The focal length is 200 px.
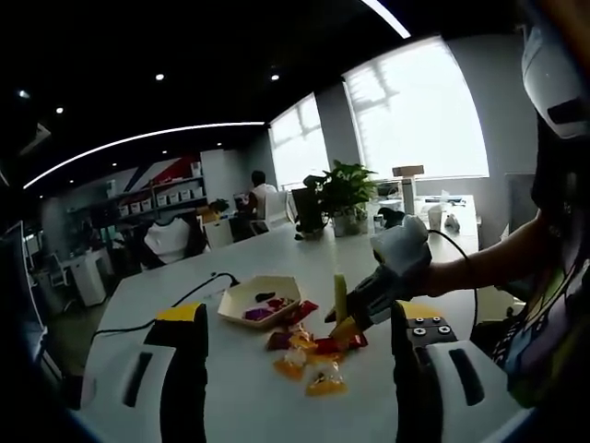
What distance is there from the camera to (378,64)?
5.983 ft

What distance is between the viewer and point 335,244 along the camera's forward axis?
2.671 feet

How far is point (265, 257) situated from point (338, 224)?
37.8cm

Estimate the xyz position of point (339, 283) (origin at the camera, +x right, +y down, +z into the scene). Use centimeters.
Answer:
(5.3, 8.7, 24.7)

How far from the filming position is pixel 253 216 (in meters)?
2.661

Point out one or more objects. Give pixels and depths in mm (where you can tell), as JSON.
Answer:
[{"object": "black cable", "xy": [195, 290]}, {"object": "tray", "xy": [241, 297], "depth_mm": 477}, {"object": "potted plant", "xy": [346, 189], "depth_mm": 891}, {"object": "packets", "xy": [309, 359], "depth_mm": 246}]

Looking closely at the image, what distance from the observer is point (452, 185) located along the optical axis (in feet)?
5.497

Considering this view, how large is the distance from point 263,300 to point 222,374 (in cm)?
23.9

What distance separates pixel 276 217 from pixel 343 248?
195.2 cm

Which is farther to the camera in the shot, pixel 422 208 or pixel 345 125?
pixel 345 125

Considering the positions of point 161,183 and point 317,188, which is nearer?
point 317,188

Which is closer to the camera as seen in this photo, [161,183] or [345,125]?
[345,125]

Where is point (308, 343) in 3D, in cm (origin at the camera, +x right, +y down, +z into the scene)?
(1.3, 20.6, 27.3)

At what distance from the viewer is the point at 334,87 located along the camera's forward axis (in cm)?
250.2

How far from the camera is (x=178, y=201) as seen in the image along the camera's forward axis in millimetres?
4061

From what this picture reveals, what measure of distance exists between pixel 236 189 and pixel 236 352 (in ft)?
16.732

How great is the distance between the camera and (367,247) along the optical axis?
69.4cm

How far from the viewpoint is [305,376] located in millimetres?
218
